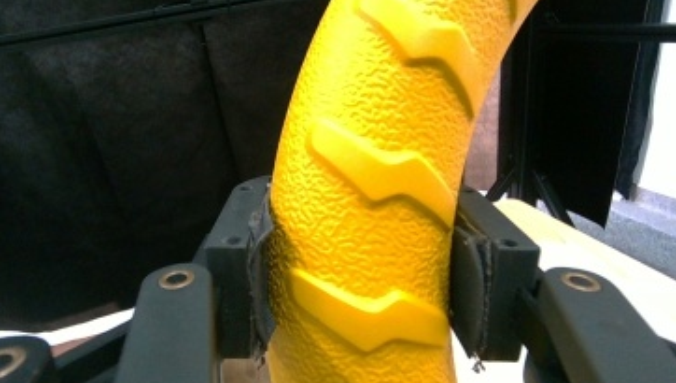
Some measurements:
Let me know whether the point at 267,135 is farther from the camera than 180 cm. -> No.
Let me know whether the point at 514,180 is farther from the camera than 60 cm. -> Yes.
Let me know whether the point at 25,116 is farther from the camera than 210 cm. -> No.
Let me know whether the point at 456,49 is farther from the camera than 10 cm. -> No.
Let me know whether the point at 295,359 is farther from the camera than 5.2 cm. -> Yes.
